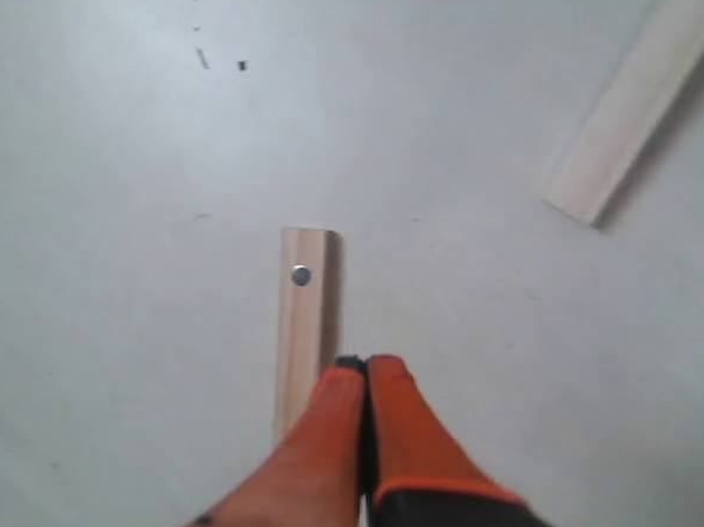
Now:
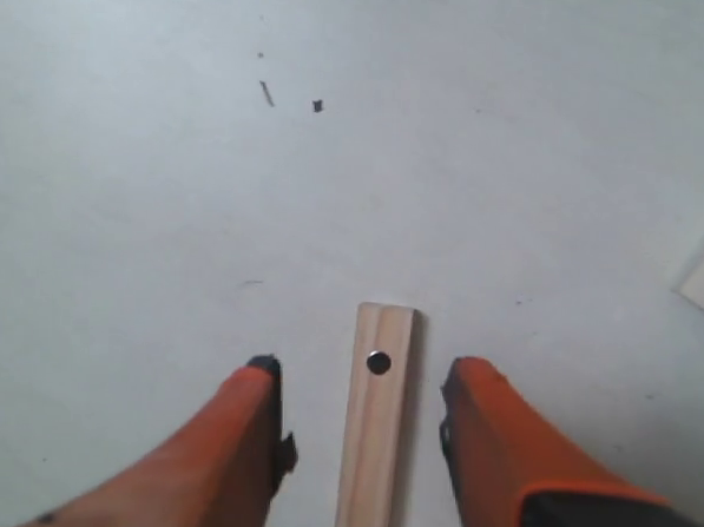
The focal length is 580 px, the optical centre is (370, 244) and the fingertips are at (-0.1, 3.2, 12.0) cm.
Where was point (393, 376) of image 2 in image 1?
[313, 287]
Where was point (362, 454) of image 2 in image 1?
[292, 356]
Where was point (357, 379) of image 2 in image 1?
[285, 292]
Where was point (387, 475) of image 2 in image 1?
[311, 371]
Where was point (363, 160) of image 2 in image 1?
[281, 108]
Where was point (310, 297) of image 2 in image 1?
[245, 225]
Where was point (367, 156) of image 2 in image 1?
[284, 103]
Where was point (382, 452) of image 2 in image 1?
[307, 351]
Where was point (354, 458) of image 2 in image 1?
[285, 358]
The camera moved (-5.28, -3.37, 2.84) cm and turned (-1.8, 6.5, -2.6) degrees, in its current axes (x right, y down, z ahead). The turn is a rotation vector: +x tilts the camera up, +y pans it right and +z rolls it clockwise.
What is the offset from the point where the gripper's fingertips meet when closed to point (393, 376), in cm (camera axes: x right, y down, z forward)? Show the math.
Match in image 1: (313, 287)
Lens distortion: small
With the camera's turn undone = (313, 287) rotated by (1.8, -6.5, 2.6) degrees = (244, 265)
Disparity in x = 244 − 393 = -149 px
Pixels from centre = 244 − 370 = -126 px
Depth = (focal length × move right − pixels from centre × move ahead) / disparity = (580 × (-5.28) − (-126) × 2.84) / (-149) = (-3062.4 − (-357.84)) / (-149) = -2704.56 / (-149) = 18.2 cm
Right of the camera = (x − centre x) × depth / focal length = (393 − 370) × 18.2 / 580 = 0.7 cm
Down from the camera = (y − centre y) × depth / focal length = (376 − 244) × 18.2 / 580 = 4.1 cm
Offset = (right, down, depth) − fingertips = (0.7, 4.1, 18.2) − (-0.1, 3.2, 12.0) = (0.8, 0.9, 6.2) cm
Is that point where the fingertips would close? no
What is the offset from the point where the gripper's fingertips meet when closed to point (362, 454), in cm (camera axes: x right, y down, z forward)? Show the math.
Match in image 1: (292, 356)
Lens distortion: small
With the camera's turn undone = (292, 356) rotated by (1.8, -6.5, 2.6) degrees = (220, 334)
Disparity in x = 220 − 362 = -142 px
Pixels from centre = 220 − 370 = -150 px
Depth = (focal length × move right − pixels from centre × move ahead) / disparity = (580 × (-5.28) − (-150) × 2.84) / (-142) = (-3062.4 − (-426)) / (-142) = -2636.4 / (-142) = 18.6 cm
Right of the camera = (x − centre x) × depth / focal length = (362 − 370) × 18.6 / 580 = -0.3 cm
Down from the camera = (y − centre y) × depth / focal length = (454 − 244) × 18.6 / 580 = 6.7 cm
Offset = (right, down, depth) − fingertips = (-0.3, 6.7, 18.6) − (-0.1, 3.2, 12.0) = (-0.2, 3.5, 6.6) cm
Is that point where the fingertips would close? no
